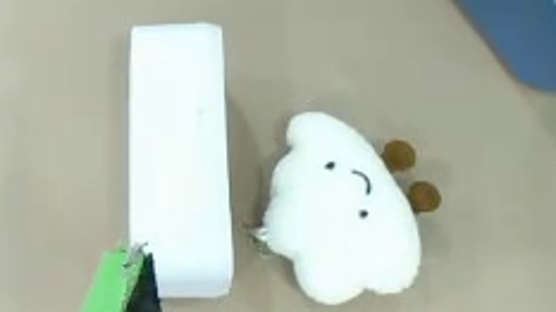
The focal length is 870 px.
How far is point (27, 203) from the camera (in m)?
0.440
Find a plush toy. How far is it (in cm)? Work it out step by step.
Pixel: (340, 217)
Endpoints: (320, 300), (370, 146)
Size in pixels = sqrt((370 - 320)**2 + (300 - 146)**2) = 162 px
True size ~ 8.7 cm
Distance from the camera = focal length * true size / size in pixels = 870 * 8.7 / 162 = 46.7 cm
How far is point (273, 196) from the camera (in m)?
0.449
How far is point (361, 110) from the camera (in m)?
0.513
